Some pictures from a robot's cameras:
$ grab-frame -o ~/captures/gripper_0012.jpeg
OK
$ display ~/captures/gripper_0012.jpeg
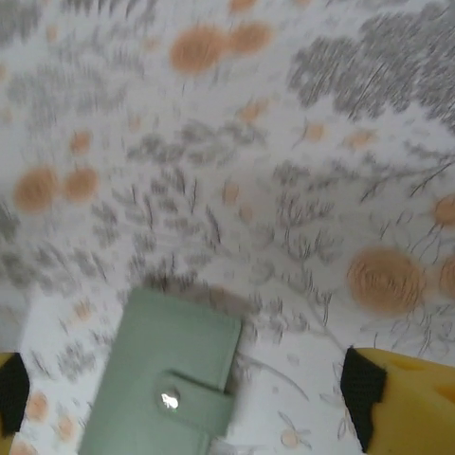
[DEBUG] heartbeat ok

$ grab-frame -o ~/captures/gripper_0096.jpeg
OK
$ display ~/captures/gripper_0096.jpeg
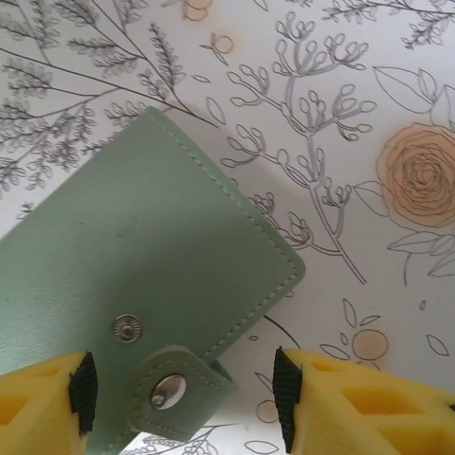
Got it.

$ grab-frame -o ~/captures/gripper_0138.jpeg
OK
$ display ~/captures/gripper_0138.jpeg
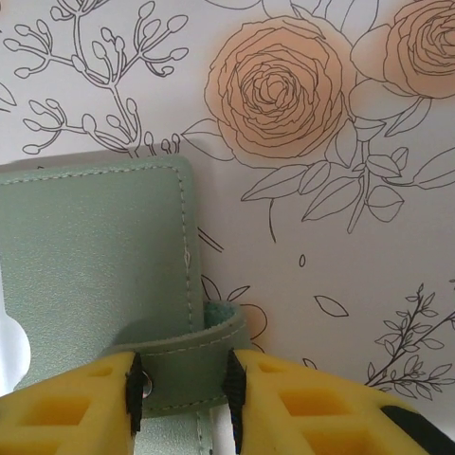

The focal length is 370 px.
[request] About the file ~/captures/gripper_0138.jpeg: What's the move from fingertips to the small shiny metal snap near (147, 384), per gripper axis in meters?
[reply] Left 0.010 m, down 0.008 m and forward 0.002 m.
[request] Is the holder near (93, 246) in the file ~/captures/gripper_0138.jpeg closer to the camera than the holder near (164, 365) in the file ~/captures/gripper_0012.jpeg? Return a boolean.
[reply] True
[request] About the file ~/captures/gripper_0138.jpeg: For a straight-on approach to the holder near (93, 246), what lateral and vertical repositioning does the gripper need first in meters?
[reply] Left 0.026 m and up 0.022 m.
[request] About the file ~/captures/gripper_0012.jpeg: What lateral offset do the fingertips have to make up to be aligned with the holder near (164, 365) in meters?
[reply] Left 0.010 m.
